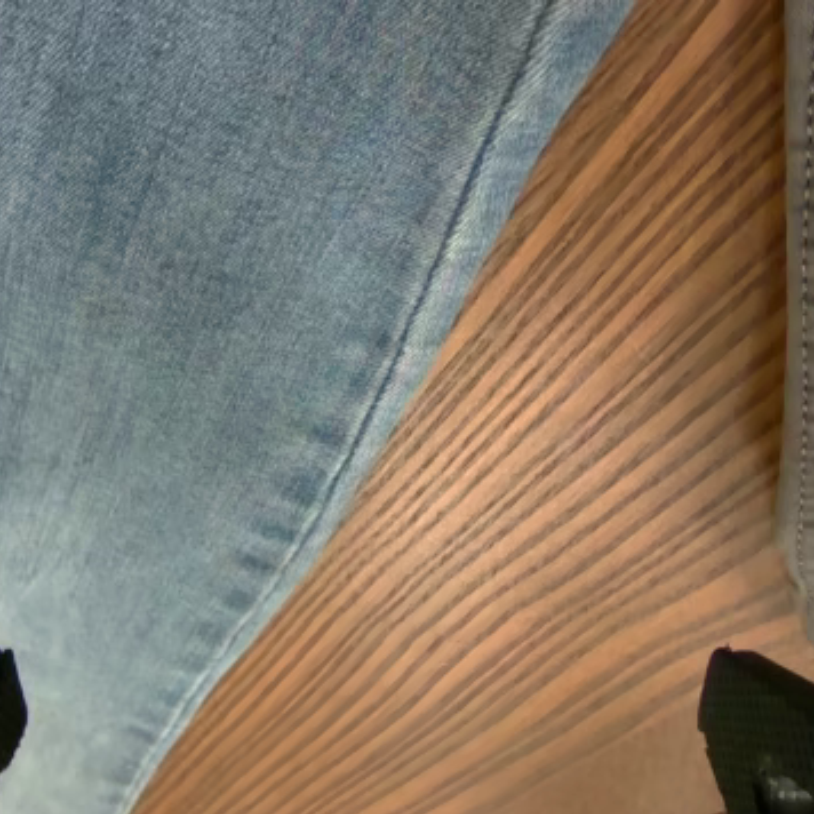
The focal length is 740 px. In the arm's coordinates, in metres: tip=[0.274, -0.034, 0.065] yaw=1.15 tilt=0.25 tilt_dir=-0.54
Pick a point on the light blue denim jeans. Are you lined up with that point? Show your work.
Light blue denim jeans: at (65, 238)
Going straight down, the gripper lands at: (374, 346)
Error right in the picture ≈ -0.059 m
Error up in the picture ≈ 0.023 m
Picture right, in the arm's axes = (cos(yaw), sin(yaw)) = (cos(1.15), sin(1.15)) = (0.408, 0.913)
Picture up, in the arm's axes = (-sin(yaw), cos(yaw)) = (-0.913, 0.408)
Move = error right × picture right + error up × picture up = -0.059 × (0.408, 0.913) + 0.023 × (-0.913, 0.408) = (-0.045, -0.044) m
Goal = tip + move = (0.274, -0.034) + (-0.045, -0.044) = (0.229, -0.078) m
Distance to move = √((-0.045)² + (-0.044)²) = 0.063 m
Lined up (within 0.02 m)? 0.063 ≥ 0.02, so no
